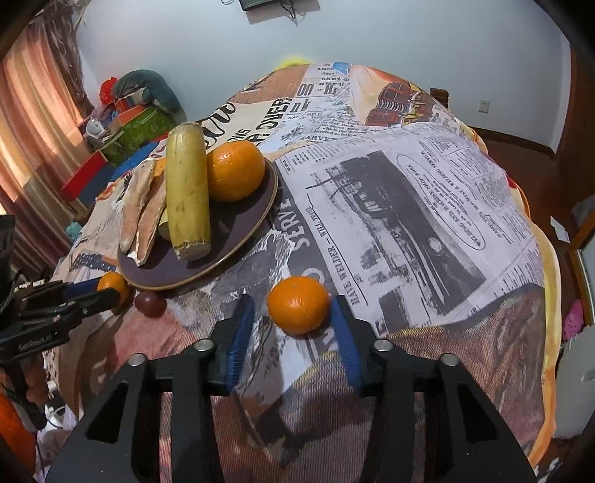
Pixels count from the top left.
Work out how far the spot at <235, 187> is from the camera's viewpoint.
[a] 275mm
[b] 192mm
[b] 192mm
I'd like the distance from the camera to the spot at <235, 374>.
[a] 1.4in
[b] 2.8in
[b] 2.8in
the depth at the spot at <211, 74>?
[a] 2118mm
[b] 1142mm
[b] 1142mm
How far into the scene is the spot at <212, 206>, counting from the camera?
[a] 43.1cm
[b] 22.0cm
[b] 22.0cm
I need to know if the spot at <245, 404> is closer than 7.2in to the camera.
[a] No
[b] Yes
[b] Yes
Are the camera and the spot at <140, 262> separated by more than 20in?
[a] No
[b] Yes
[a] No
